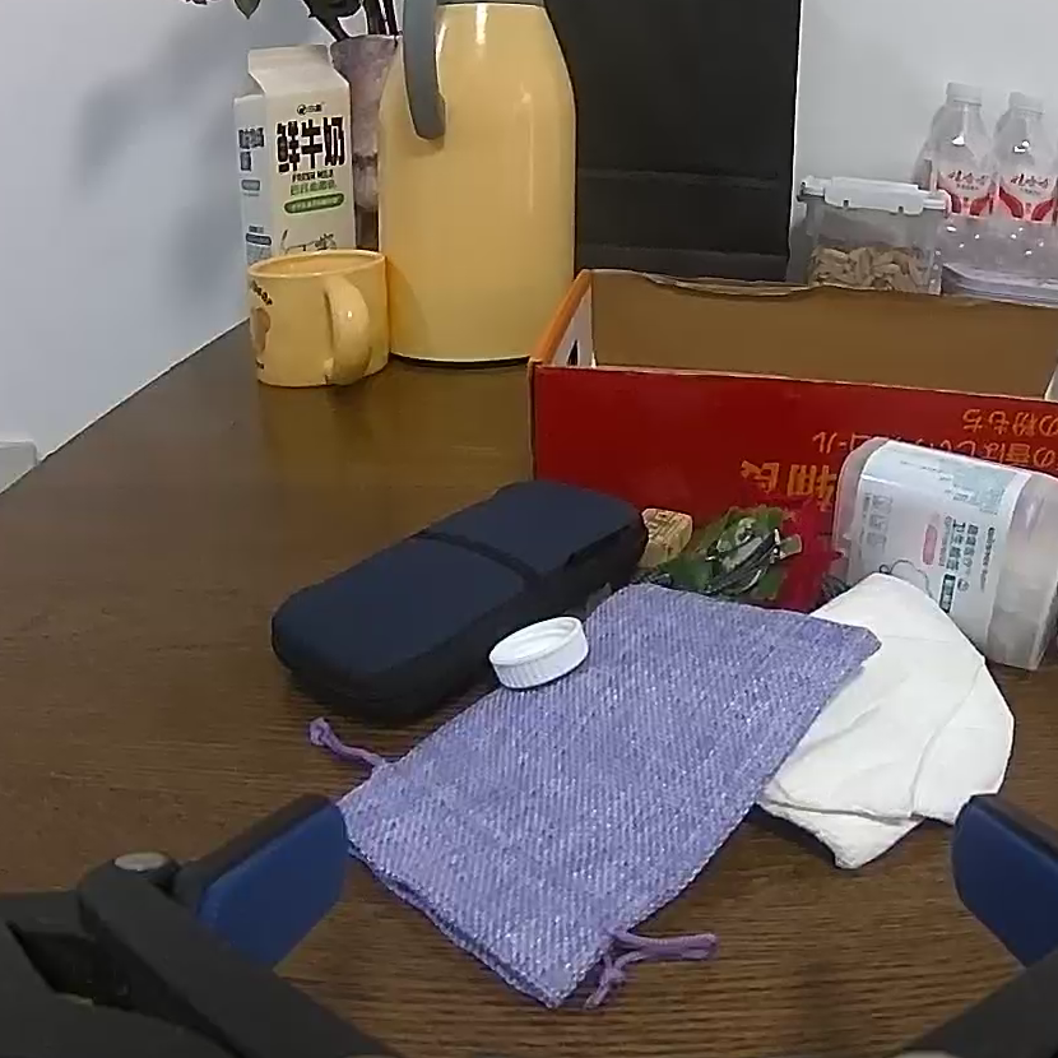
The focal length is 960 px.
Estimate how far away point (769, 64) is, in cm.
65.4
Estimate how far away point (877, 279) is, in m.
0.712
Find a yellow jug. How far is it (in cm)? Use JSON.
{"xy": [474, 177], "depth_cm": 57.2}
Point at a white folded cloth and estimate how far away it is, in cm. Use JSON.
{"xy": [901, 725], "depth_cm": 26.4}
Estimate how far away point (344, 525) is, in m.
0.407
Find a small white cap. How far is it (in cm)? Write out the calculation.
Position in the image: (541, 652)
Edge pixels: (493, 671), (586, 637)
Apparent span = sqrt((586 - 493)**2 + (671 - 637)**2) = 99 px
Actual span ~ 3.0 cm
Distance = focal length * actual span / apparent span = 960 * 3.0 / 99 = 29.1 cm
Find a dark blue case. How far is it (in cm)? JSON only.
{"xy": [455, 598], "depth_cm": 29.8}
